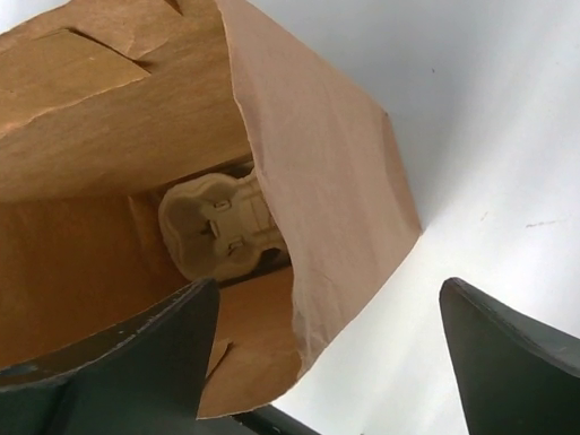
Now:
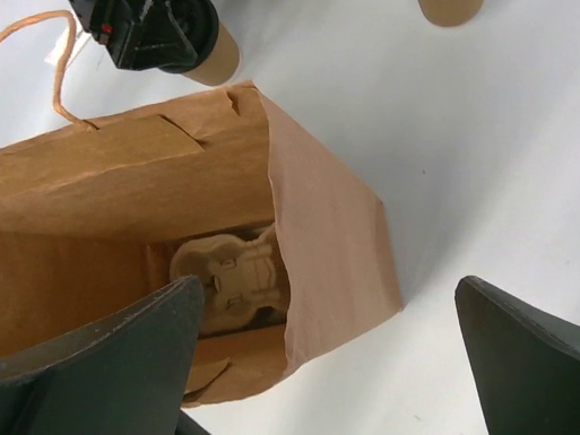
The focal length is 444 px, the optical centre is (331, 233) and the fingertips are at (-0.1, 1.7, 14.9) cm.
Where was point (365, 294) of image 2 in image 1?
[384, 230]
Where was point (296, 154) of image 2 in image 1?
[272, 61]
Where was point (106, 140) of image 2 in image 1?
[10, 76]
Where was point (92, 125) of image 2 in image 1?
out of view
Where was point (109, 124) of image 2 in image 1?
[1, 52]
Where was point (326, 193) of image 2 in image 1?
[319, 110]
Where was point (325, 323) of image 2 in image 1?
[342, 284]
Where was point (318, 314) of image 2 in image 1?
[332, 275]
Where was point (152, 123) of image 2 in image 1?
[62, 43]
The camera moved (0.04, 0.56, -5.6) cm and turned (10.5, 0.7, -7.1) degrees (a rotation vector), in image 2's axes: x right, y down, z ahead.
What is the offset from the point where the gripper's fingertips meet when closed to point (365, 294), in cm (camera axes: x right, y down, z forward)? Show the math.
Match in image 1: (384, 230)
Lens distortion: small
With the camera's turn undone = (384, 230) rotated by (-10.5, -0.7, 7.1) degrees = (374, 318)
Parallax in y = 318 - 294 = 24 px
Pixels from centre = 318 - 233 = 85 px
Depth = (focal length · move down - pixels from centre · move ahead) / parallax = (444 · 0.56 - 85 · (-5.6)) / 24 = (248.64 - (-476)) / 24 = 724.64 / 24 = 30.2 cm
Right of the camera = (x - centre x) · depth / focal length = (365 - 331) · 30.2 / 444 = 2.3 cm
Down from the camera = (y - centre y) · depth / focal length = (294 - 233) · 30.2 / 444 = 4.1 cm
From the fingertips = (right, down, depth) - fingertips = (2.3, 4.1, 30.2) - (-0.1, 1.7, 14.9) = (2.4, 2.4, 15.3) cm
Between the fingers? no
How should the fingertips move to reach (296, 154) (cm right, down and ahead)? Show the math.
Match in image 1: (272, 61)
Lens distortion: small
With the camera's turn undone = (272, 61) rotated by (-10.5, -0.7, 7.1) degrees = (285, 143)
Parallax in x = 285 - 296 = -11 px
Pixels from centre = 285 - 331 = -46 px
Depth = (focal length · move right - pixels from centre · move ahead) / parallax = (444 · 0.04 - (-46) · (-5.6)) / (-11) = (17.76 - 257.6) / (-11) = -239.84 / (-11) = 21.8 cm
Right of the camera = (x - centre x) · depth / focal length = (296 - 331) · 21.8 / 444 = -1.7 cm
Down from the camera = (y - centre y) · depth / focal length = (154 - 233) · 21.8 / 444 = -3.9 cm
From the fingertips = (right, down, depth) - fingertips = (-1.7, -3.9, 21.8) - (-0.1, 1.7, 14.9) = (-1.6, -5.6, 6.9) cm
Between the fingers? no
